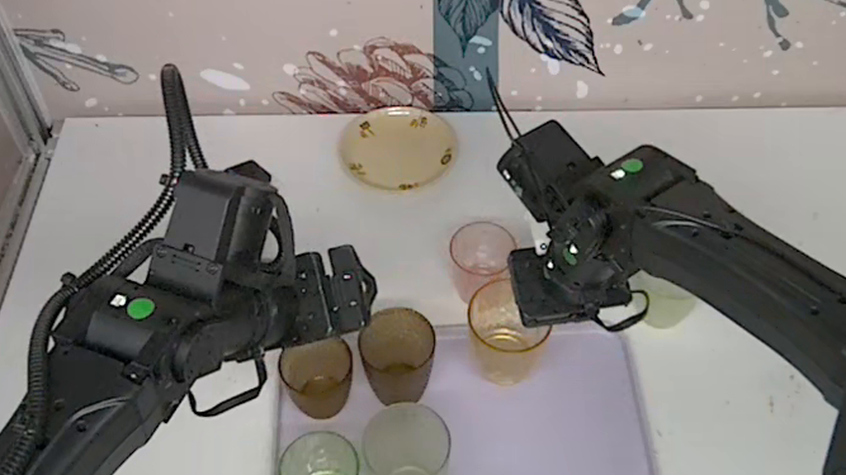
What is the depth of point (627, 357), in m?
0.991
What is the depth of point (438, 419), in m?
0.832
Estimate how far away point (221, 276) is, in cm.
58.0
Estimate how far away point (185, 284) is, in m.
0.587
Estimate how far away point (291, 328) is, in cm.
69.0
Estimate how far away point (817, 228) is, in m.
1.120
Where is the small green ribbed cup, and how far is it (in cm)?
(318, 471), 90.5 cm
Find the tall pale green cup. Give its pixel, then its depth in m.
(407, 462), 0.907 m
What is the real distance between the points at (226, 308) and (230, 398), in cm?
6.8
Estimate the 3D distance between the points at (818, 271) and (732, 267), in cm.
5.1
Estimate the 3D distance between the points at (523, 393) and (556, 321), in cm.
17.3
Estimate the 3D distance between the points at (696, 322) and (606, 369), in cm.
12.0
